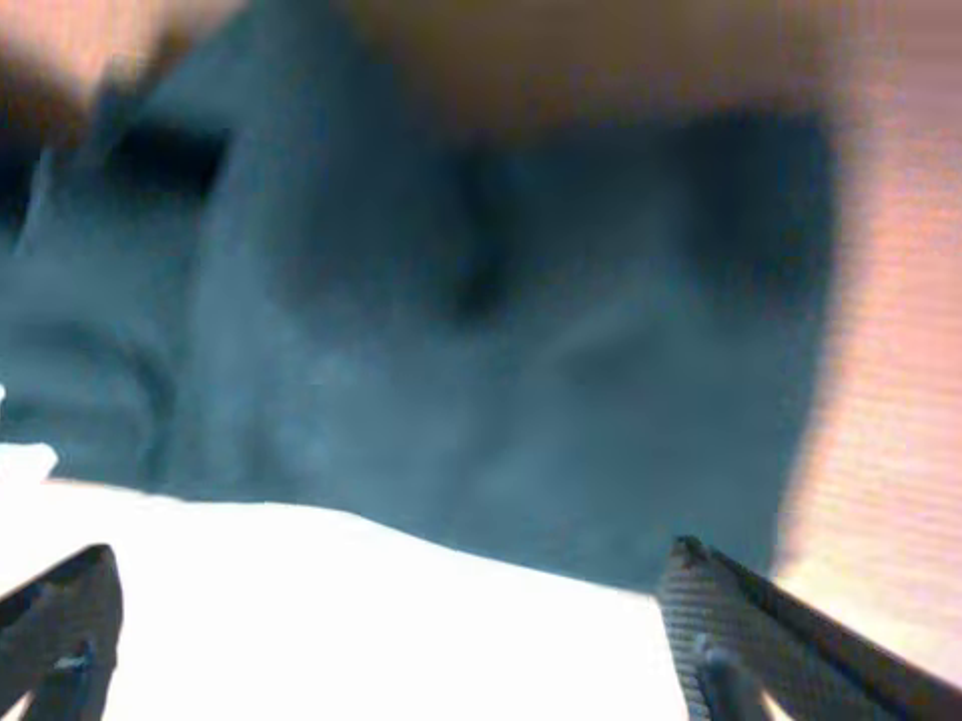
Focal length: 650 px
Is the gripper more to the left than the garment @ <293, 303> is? nope
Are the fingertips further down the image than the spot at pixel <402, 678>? nope
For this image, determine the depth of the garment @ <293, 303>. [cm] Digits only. 18.0
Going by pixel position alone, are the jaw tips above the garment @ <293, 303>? nope
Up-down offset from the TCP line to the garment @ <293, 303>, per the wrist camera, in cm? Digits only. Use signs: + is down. -1.0
